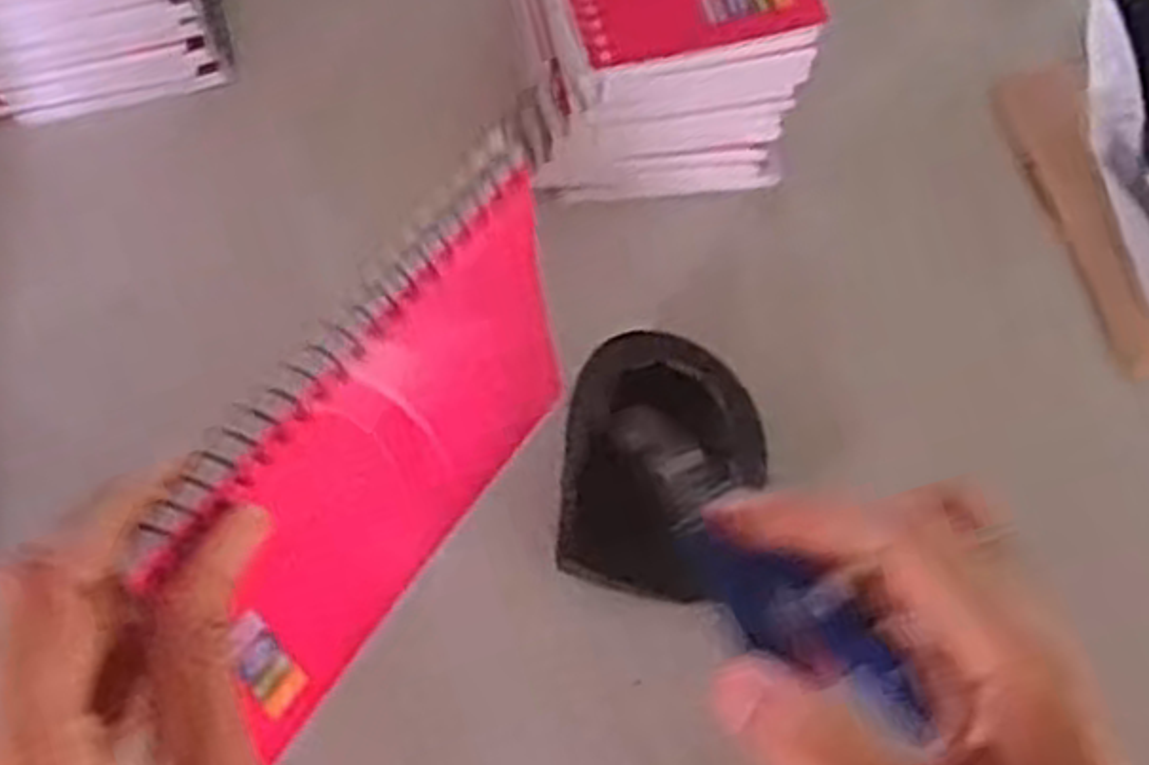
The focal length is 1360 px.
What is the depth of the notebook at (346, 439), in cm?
31.4
